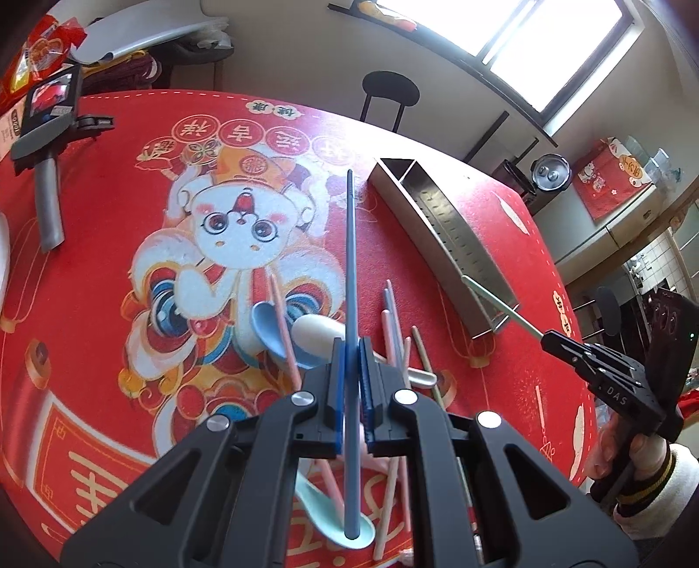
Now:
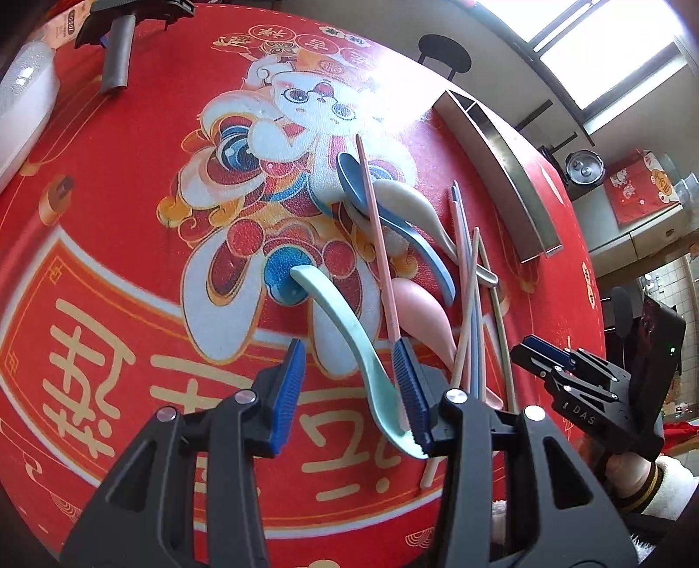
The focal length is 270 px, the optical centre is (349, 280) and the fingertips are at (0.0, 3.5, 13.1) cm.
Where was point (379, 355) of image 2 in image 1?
[312, 480]
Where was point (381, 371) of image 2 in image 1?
[315, 492]
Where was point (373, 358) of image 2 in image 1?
[307, 486]
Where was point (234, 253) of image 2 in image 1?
[185, 416]
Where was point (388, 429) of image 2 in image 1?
[330, 530]
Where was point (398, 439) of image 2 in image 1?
[341, 537]
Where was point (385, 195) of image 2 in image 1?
[303, 339]
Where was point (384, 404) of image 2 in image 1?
[323, 512]
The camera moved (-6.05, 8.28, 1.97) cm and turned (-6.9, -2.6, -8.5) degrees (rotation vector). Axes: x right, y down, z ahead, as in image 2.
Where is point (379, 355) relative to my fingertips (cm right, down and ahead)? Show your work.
In image 1: (312, 480)
Lens distortion: too large to triangulate
Estimated depth ≈ 17.7 cm
Right of the camera = (x - centre x) · depth / focal length = (379 - 349) · 17.7 / 270 = 2.0 cm
Down from the camera = (y - centre y) · depth / focal length = (355 - 280) · 17.7 / 270 = 4.9 cm
Offset = (right, down, depth) - fingertips = (2.0, 4.9, 17.7) - (0.0, 3.5, 13.1) = (2.0, 1.4, 4.6) cm
Would closing now pinch that exact spot? no
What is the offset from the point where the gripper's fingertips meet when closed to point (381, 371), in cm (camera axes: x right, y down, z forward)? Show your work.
In image 1: (315, 492)
Lens distortion: too large to triangulate
Estimated depth ≈ 15.7 cm
Right of the camera ≈ 2.0 cm
Down from the camera ≈ 5.5 cm
Offset = (right, down, depth) - fingertips = (2.0, 5.5, 15.7) - (0.0, 3.5, 13.1) = (2.0, 2.0, 2.6) cm
Would closing now pinch that exact spot? no
